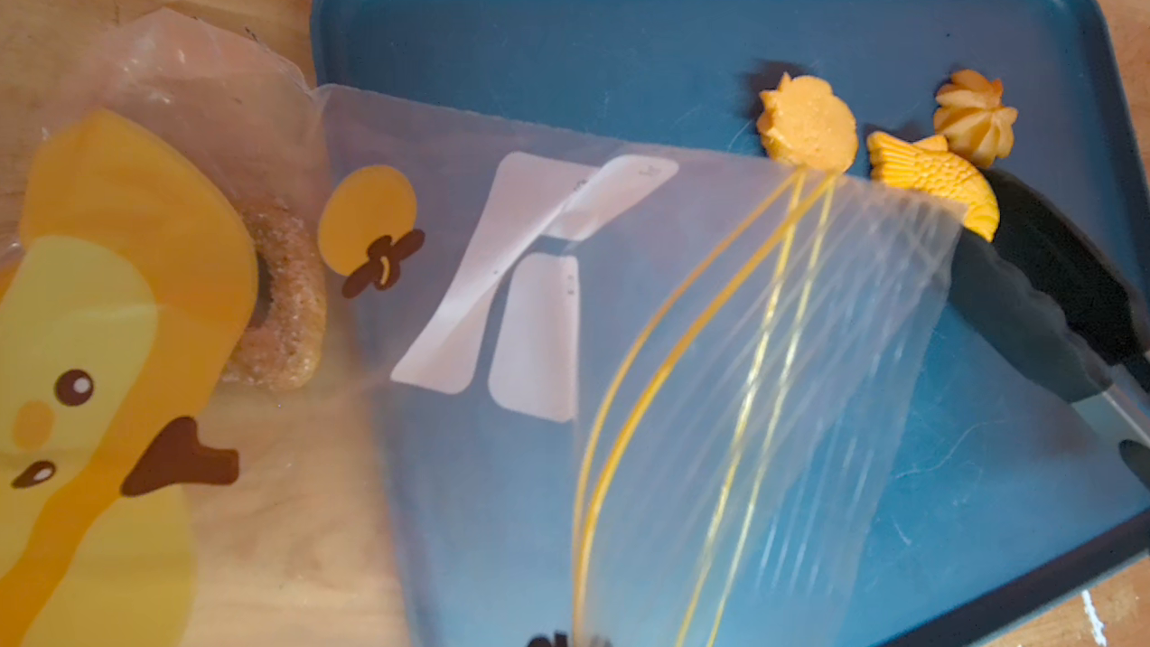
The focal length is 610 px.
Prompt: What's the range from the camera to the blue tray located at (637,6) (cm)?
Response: 23.0

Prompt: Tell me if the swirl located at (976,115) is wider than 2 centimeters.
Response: Yes.

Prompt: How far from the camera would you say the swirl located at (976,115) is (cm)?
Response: 26.7

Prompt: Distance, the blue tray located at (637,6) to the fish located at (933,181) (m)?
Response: 0.140

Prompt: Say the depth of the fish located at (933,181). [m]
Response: 0.253

